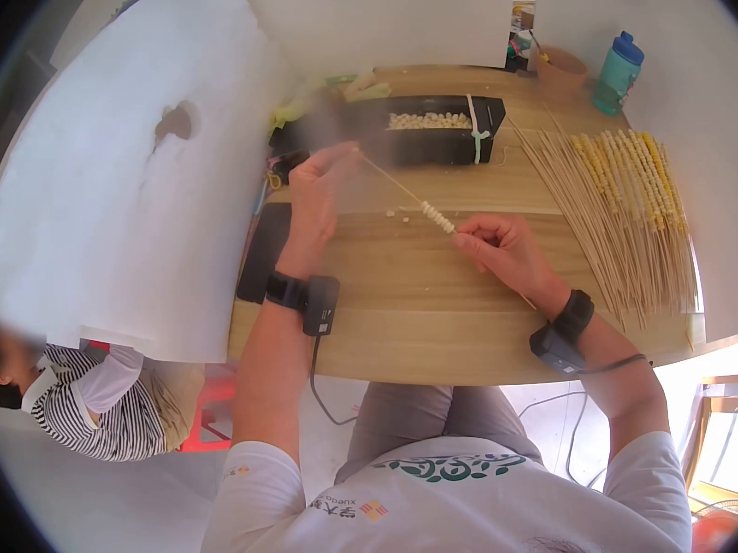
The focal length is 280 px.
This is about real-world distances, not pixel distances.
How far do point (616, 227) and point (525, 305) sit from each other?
20.9 cm

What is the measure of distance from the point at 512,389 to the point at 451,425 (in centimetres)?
71.9

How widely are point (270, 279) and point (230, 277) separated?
0.443ft

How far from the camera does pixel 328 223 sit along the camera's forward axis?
13.25 inches

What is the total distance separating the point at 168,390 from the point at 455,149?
91.9 centimetres

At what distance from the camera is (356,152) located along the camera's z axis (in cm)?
34.1

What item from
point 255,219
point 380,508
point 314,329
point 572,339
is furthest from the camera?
point 255,219

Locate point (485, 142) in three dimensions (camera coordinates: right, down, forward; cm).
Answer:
(16.0, -18.6, 33.7)

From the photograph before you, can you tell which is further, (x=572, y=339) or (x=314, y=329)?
(x=314, y=329)

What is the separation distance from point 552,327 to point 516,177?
0.238 meters

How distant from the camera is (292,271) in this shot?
0.326 meters

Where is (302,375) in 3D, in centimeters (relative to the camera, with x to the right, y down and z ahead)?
(-8.5, 12.4, 33.5)

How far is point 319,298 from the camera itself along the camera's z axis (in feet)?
1.029

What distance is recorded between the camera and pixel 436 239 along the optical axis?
36.6 centimetres

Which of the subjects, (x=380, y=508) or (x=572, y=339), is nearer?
(x=380, y=508)

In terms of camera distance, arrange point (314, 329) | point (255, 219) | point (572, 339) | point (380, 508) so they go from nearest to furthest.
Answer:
1. point (380, 508)
2. point (572, 339)
3. point (314, 329)
4. point (255, 219)

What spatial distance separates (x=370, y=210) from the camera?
40.1cm

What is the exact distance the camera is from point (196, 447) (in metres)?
0.681

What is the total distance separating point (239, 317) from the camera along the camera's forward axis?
0.406 meters

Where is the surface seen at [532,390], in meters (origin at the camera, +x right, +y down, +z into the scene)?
(0.655, 0.468, 0.943)

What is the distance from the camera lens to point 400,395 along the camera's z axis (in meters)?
0.424

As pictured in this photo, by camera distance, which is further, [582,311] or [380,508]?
[582,311]

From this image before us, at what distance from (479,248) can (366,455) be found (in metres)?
0.391
